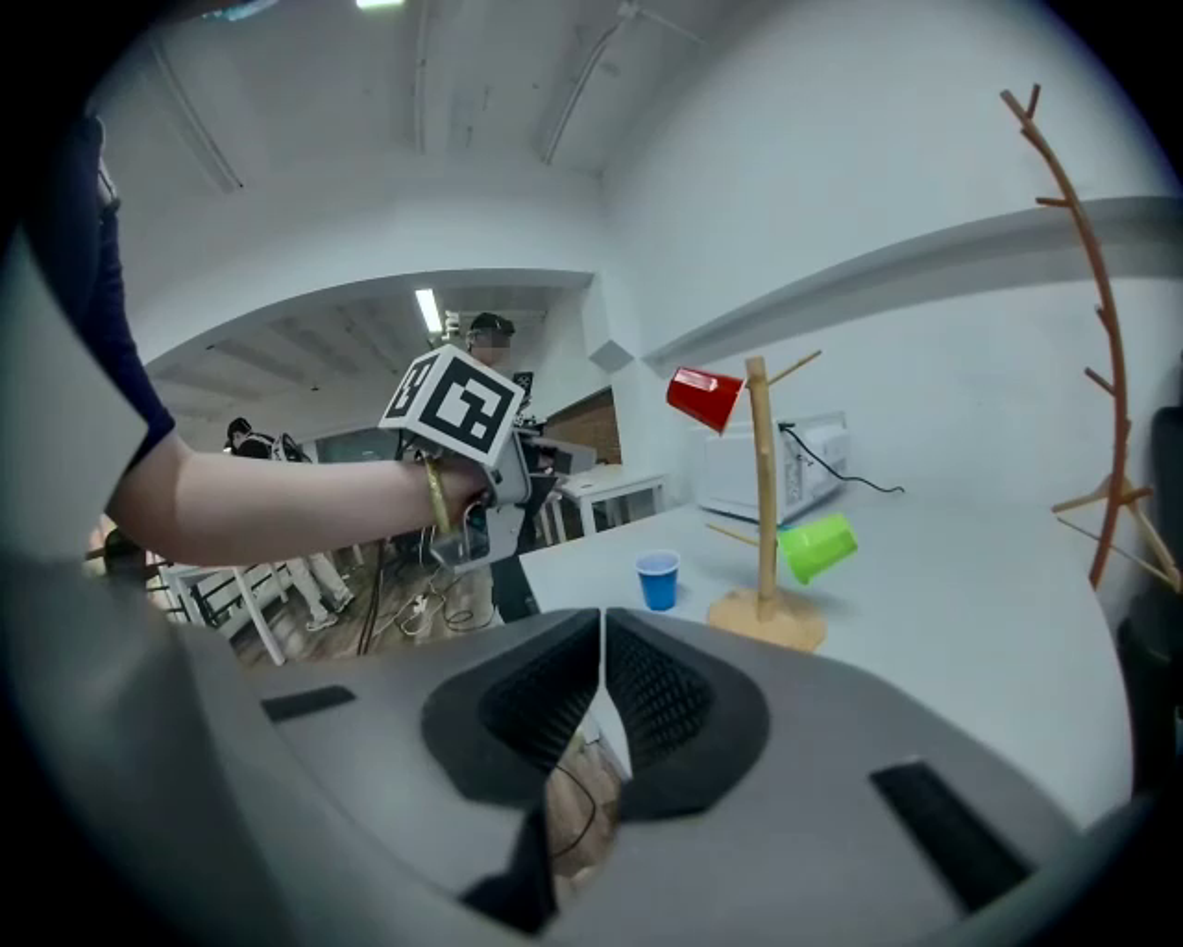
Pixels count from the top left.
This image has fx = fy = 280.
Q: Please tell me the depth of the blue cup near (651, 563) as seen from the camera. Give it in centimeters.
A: 43 centimeters.
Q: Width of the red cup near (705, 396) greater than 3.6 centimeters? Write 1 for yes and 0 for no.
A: 1
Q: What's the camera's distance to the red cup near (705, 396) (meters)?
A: 0.28 meters.
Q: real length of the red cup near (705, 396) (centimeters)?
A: 7 centimeters.
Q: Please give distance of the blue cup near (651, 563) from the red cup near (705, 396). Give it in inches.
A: 11 inches.
